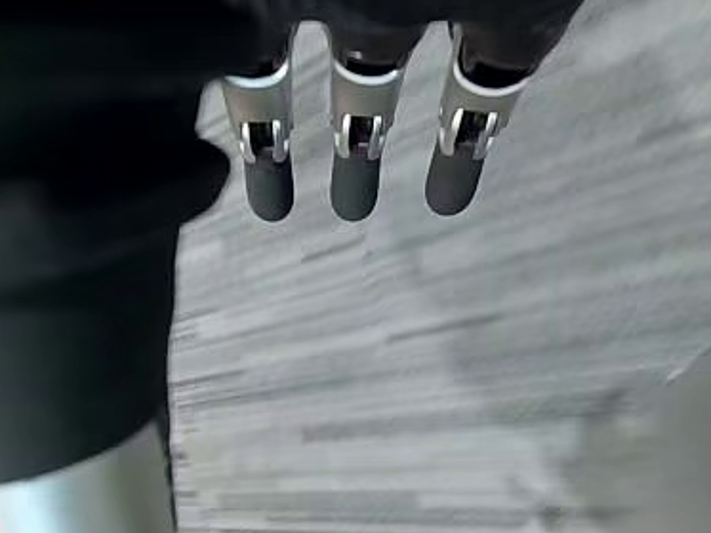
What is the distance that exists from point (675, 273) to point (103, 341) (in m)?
0.591

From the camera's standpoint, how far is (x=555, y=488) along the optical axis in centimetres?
61.8

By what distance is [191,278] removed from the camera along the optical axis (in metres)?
0.938

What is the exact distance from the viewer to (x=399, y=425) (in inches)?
28.55

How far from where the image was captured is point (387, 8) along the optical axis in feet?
0.232

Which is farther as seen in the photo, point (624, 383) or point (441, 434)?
point (441, 434)

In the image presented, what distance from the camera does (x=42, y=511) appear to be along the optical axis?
0.070 meters

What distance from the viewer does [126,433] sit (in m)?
0.077

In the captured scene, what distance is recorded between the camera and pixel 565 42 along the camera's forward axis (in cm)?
60.0

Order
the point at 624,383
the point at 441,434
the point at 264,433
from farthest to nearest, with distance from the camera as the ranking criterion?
the point at 264,433
the point at 441,434
the point at 624,383

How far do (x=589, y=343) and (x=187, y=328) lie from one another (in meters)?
0.632

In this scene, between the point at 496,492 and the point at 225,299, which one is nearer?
the point at 496,492

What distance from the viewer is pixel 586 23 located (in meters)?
0.589

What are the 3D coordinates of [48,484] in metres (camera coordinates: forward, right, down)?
(0.069, -0.040, 0.028)

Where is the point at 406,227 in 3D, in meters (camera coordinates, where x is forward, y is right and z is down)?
(0.707, 0.060, -0.045)

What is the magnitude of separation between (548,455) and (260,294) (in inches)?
17.77

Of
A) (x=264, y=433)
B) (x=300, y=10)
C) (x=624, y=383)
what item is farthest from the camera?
(x=264, y=433)

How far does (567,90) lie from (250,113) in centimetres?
53.1

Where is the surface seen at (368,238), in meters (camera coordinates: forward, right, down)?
(0.737, 0.016, -0.033)

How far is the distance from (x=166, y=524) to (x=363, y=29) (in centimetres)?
8.4

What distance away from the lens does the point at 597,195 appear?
1.942 feet

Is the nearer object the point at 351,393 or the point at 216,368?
the point at 351,393

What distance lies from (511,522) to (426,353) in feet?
0.722
